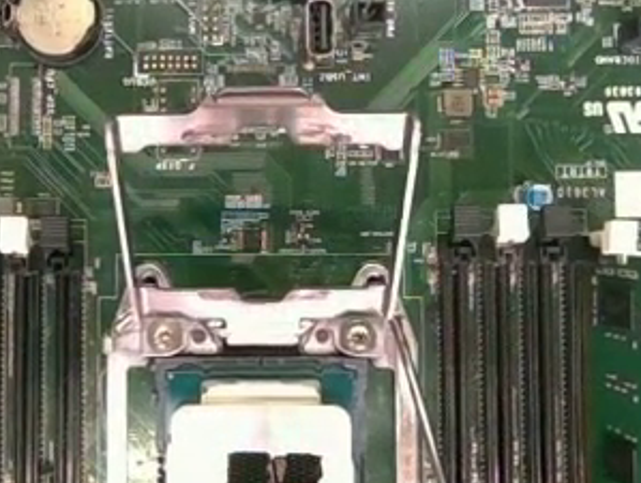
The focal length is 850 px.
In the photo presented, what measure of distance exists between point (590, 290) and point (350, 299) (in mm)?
56

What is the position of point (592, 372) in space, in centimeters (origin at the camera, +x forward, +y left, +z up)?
(21.0, -6.3, -3.0)

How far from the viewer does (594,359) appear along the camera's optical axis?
209 millimetres

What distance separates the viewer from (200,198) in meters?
0.210

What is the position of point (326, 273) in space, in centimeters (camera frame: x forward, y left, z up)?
(21.3, -0.1, -0.8)

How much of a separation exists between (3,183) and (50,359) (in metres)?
0.045

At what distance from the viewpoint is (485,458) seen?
0.216 meters

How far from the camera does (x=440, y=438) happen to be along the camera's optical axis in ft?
0.706

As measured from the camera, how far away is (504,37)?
216mm

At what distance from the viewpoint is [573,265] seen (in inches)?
8.37

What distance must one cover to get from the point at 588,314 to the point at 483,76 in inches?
2.46

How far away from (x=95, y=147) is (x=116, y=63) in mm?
22

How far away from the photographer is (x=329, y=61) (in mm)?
212

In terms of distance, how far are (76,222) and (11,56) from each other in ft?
0.148

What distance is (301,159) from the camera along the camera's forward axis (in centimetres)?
21.2

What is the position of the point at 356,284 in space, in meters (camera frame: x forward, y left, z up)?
(0.214, -0.009, -0.010)

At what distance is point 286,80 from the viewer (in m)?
0.210

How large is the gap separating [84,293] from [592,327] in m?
0.122
